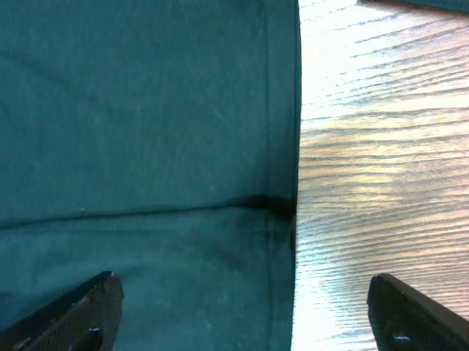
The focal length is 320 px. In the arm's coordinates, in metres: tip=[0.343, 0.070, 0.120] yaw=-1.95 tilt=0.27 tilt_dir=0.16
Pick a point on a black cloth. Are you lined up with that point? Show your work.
Black cloth: pixel (117, 102)
Where the gripper would land: (271, 189)
Gap right in the picture ≈ -0.112 m
Gap up in the picture ≈ 0.059 m
Picture right, in the arm's axes = (cos(yaw), sin(yaw)) = (cos(-1.95), sin(-1.95)) = (-0.370, -0.929)
Picture up, in the arm's axes = (-sin(yaw), cos(yaw)) = (0.929, -0.370)
Move = gap right * picture right + gap up * picture up = -0.112 * (-0.370, -0.929) + 0.059 * (0.929, -0.370) = (0.096, 0.082) m
Goal = tip + move = (0.343, 0.070) + (0.096, 0.082) = (0.439, 0.152) m
Distance to move = sqrt(0.096^2 + 0.082^2) = 0.126 m
Lined up (within 0.02 m)? 0.126 >= 0.02, so no
